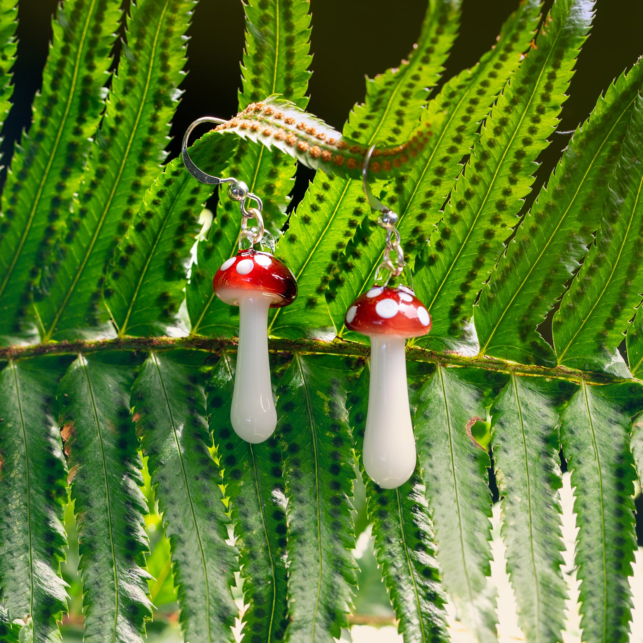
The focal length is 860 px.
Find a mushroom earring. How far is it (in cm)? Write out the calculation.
Position in the image: (388, 359)
Edge pixels: (373, 148), (391, 488)
Span in pixels = √((391 - 373)² + (488 - 148)²) = 340 px
Actual span ≈ 4.9 cm
Depth = focal length × actual span / span in pixels = 860 × 4.9 / 340 = 12.4 cm
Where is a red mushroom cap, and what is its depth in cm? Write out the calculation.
Position in the image: (388, 313)
Edge pixels: (346, 311), (430, 316)
Span in pixels = √((430 - 346)² + (316 - 311)²) = 84 px
Actual span ≈ 1.2 cm
Depth = focal length × actual span / span in pixels = 860 × 1.2 / 84 = 12.3 cm
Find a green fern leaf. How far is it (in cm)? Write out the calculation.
Position in the image: (161, 244)
Edge pixels: (123, 335), (208, 136)
Span in pixels = √((208 - 123)² + (335 - 136)²) = 216 px
Actual span ≈ 3.6 cm
Depth = focal length × actual span / span in pixels = 860 × 3.6 / 216 = 14.3 cm
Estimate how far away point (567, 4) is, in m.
0.127
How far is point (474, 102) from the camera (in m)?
0.128
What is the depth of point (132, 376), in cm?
14.2
